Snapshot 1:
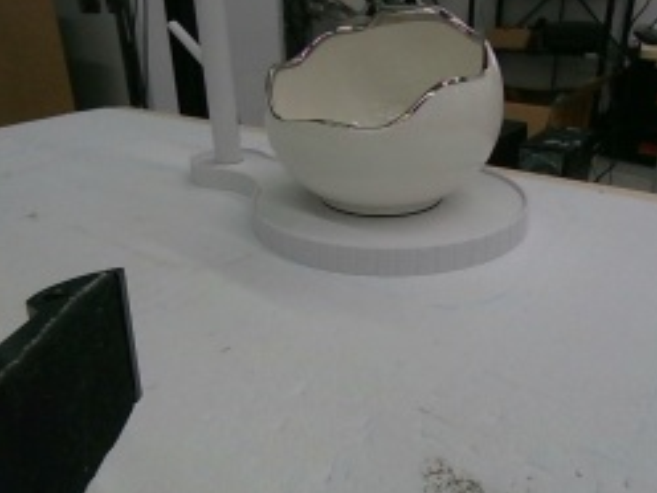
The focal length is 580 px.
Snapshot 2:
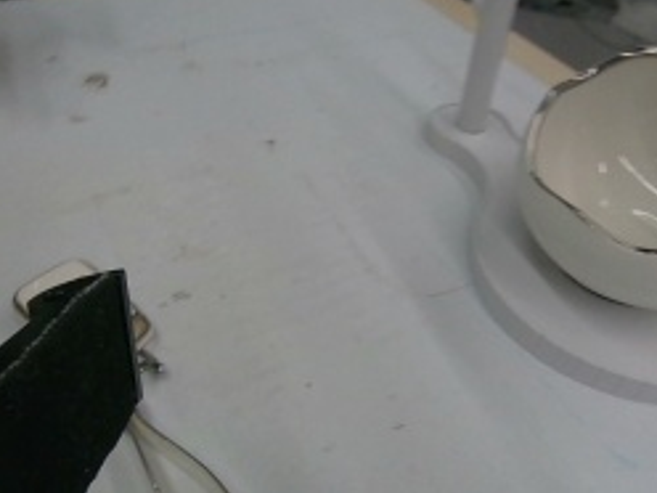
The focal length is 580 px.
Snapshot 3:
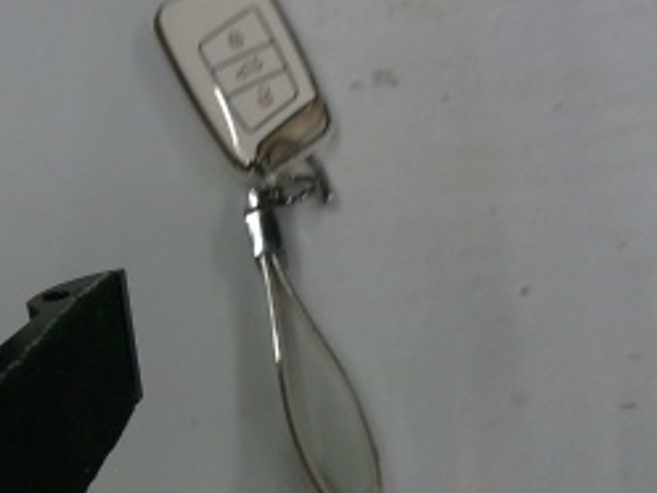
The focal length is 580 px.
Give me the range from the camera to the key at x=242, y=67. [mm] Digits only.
193
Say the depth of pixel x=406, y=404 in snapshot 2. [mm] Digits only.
254
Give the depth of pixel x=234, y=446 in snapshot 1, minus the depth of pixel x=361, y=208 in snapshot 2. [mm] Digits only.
-170
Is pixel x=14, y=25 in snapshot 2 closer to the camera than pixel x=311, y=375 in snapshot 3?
no
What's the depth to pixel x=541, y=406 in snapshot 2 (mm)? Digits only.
257
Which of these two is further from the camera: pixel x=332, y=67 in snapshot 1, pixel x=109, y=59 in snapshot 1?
pixel x=109, y=59 in snapshot 1
